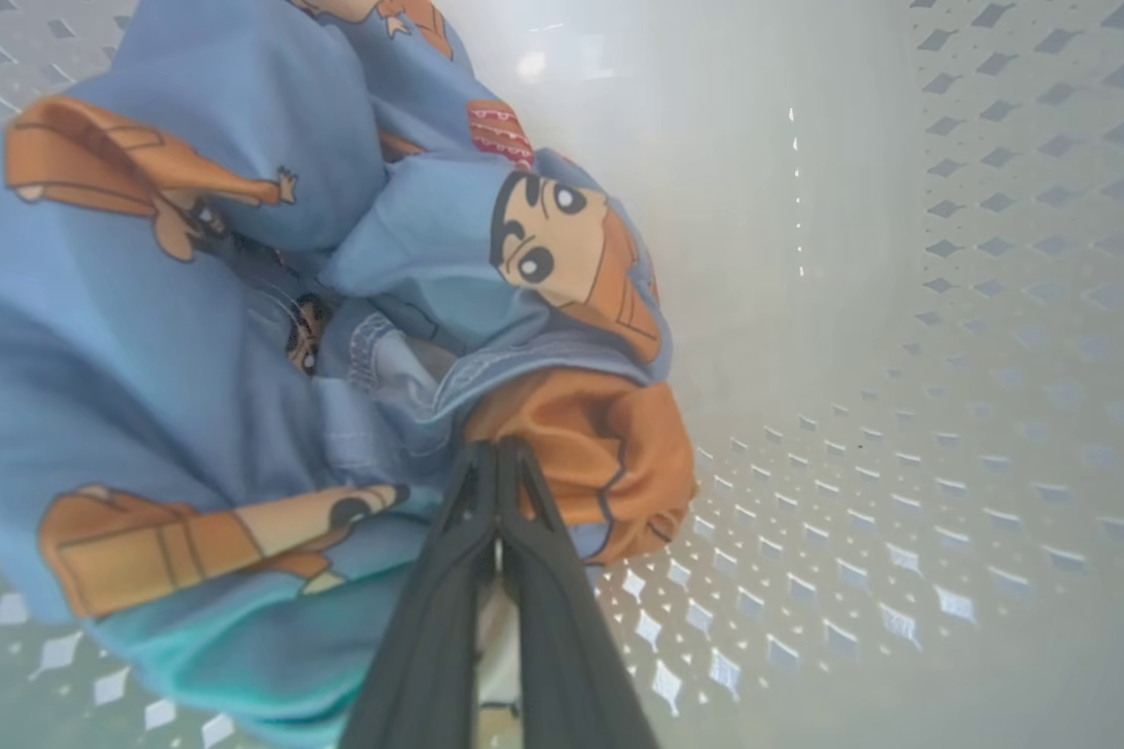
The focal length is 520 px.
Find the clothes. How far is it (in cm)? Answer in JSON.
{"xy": [160, 344], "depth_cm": 8.4}
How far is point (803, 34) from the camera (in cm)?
14.9
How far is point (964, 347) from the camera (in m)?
0.140
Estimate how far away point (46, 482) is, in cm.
7.3
